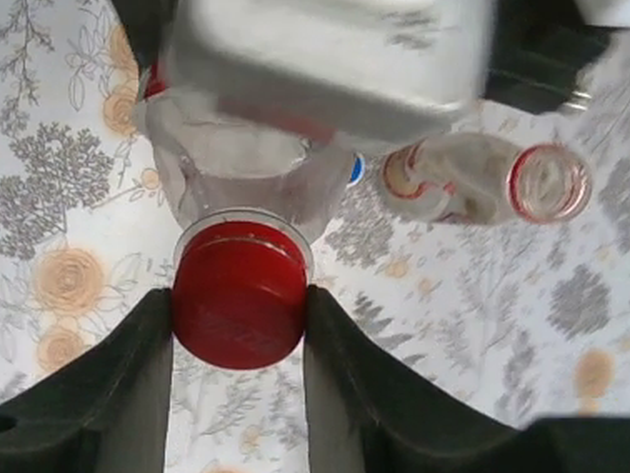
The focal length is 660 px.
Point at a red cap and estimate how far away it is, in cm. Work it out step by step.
Pixel: (239, 290)
Edge pixels: (240, 222), (240, 368)
Size in the image = 368 - 222 = 146 px
Physical size ≈ 3.2 cm
Distance from the camera = focal length * physical size / size in the image = 660 * 3.2 / 146 = 14.5 cm
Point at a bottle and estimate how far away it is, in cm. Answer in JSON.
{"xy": [472, 179], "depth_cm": 36.1}
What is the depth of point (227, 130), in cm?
16.9
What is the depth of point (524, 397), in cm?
49.6
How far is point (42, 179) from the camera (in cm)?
37.7
